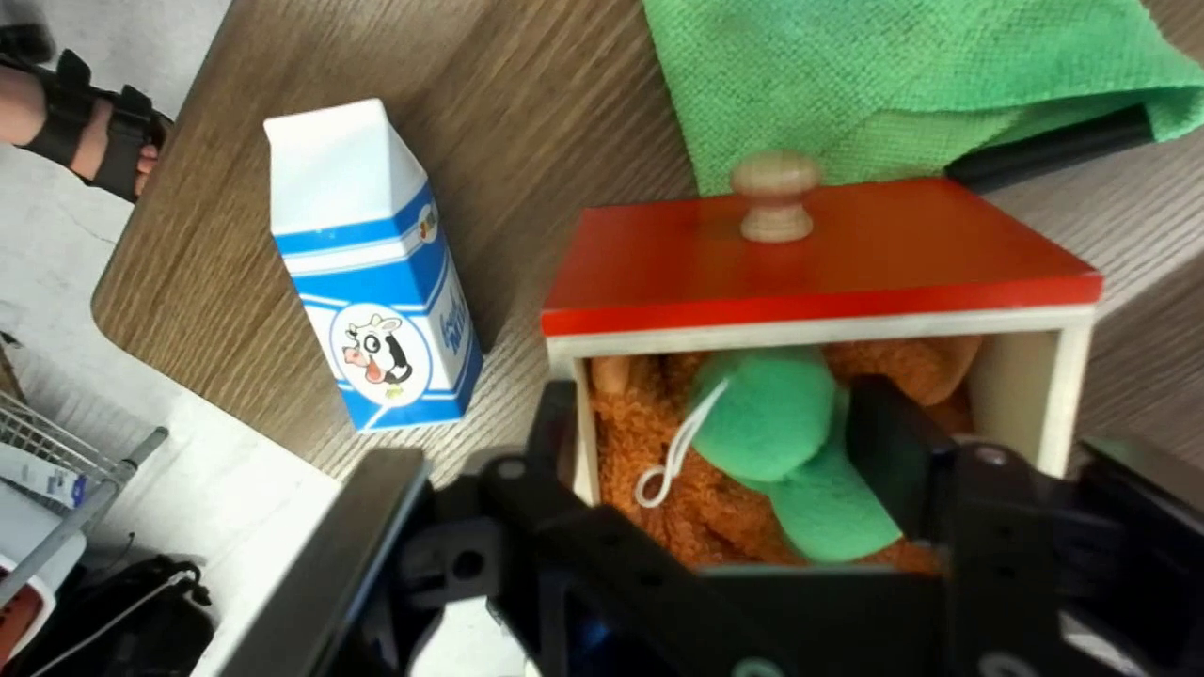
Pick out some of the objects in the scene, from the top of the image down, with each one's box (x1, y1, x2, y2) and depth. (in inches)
green cloth: [644, 0, 1204, 195]; 7.8 in
blue white milk carton: [264, 99, 483, 432]; 8.0 in
wooden drawer: [542, 179, 1102, 501]; 6.2 in
brown plush toy: [591, 337, 980, 573]; 7.0 in
green plush toy: [691, 347, 901, 563]; 6.5 in
metal wire basket: [0, 392, 167, 606]; 46.4 in
black bag: [3, 556, 214, 677]; 55.1 in

